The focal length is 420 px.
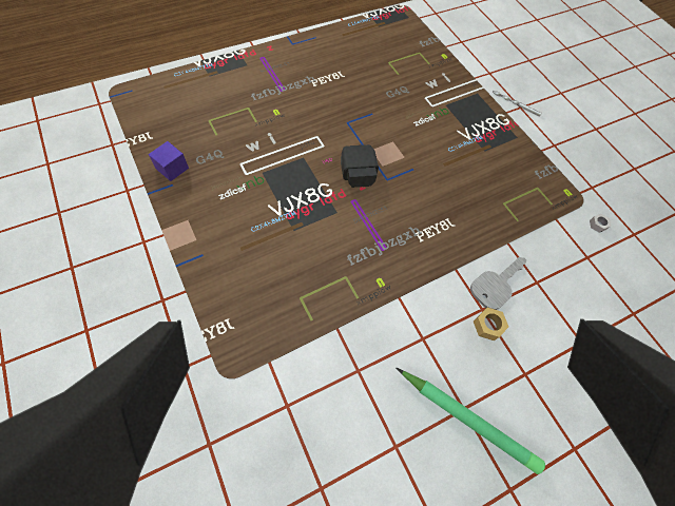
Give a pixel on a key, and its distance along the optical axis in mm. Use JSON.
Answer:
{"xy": [496, 286], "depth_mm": 312}

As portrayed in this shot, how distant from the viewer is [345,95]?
1.301ft

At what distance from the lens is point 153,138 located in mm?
359

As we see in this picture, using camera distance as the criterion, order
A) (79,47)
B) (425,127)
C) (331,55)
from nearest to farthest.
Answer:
(425,127) < (331,55) < (79,47)

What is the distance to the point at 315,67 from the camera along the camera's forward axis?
41.1 cm

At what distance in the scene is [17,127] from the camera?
358 mm

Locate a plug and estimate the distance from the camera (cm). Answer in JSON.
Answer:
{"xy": [359, 164], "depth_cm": 33.7}

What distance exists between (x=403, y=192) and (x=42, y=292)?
11.04 inches

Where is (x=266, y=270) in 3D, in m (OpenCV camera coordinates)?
(-0.053, 0.013, 0.310)

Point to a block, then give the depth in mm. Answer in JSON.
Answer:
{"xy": [169, 160], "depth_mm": 326}

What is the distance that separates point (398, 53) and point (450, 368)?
32.0cm

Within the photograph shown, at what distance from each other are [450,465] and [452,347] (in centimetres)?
7.5

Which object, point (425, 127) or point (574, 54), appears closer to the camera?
point (425, 127)

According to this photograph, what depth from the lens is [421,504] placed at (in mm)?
248

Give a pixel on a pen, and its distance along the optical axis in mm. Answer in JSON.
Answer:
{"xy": [477, 423], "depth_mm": 261}

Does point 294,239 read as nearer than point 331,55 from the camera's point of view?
Yes

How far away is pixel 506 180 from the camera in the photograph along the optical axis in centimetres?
36.1

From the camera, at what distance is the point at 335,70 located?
1.351 ft

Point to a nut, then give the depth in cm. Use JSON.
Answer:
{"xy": [496, 318], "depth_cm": 29.8}

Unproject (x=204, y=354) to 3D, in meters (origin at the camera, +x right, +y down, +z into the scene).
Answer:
(-0.090, 0.069, 0.280)

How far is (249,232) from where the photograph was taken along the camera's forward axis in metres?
0.323

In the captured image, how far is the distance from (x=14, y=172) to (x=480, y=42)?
18.03 inches
